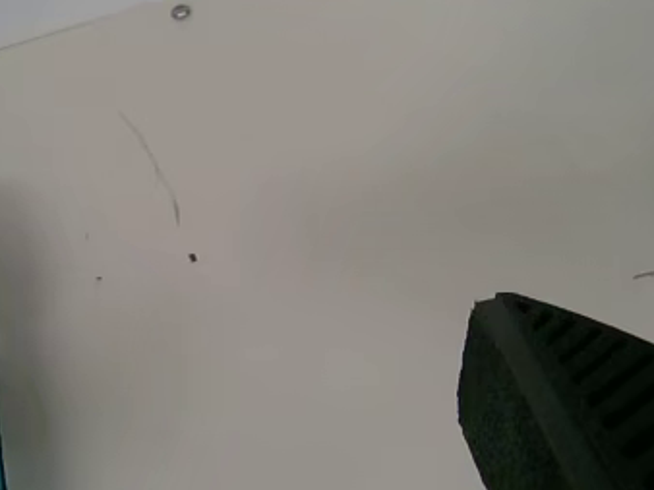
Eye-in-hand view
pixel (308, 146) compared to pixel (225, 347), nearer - pixel (225, 347)
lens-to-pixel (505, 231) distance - 44.8cm
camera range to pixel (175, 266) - 44.4cm
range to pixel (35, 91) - 51.5cm
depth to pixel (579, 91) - 49.6cm
